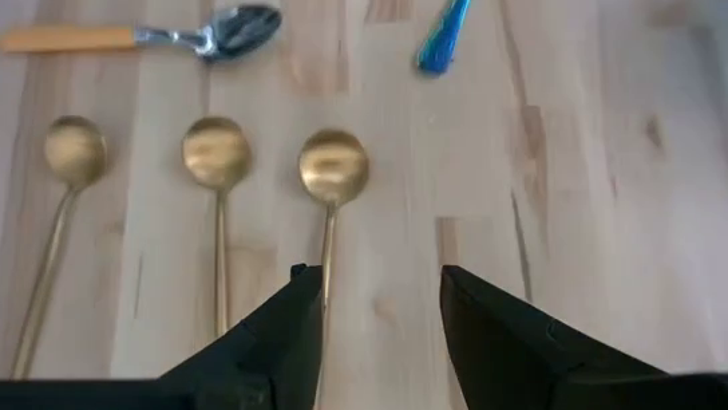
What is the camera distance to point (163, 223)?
0.805 feet

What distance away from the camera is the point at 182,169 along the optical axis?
254 millimetres

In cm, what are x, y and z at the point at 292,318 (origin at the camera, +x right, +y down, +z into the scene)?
(-1.3, 2.0, 7.5)

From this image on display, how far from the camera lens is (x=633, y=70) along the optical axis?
0.261 metres

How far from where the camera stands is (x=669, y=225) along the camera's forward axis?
0.236 meters

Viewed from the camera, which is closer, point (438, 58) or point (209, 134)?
point (209, 134)

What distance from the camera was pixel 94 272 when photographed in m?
0.239

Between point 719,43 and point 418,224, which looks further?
point 719,43

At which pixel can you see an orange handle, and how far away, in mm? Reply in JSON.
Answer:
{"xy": [86, 38], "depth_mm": 275}

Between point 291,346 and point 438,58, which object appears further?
point 438,58

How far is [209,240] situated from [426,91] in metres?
0.153

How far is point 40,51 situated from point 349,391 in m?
0.289

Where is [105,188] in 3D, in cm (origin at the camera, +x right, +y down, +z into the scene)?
(-15.4, -1.0, 25.2)

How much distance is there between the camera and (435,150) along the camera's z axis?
0.252 meters

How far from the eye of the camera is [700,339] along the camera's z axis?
0.722ft

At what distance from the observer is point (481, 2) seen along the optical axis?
0.911 feet

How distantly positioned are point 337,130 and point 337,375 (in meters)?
0.129

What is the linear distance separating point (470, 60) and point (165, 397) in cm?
26.7
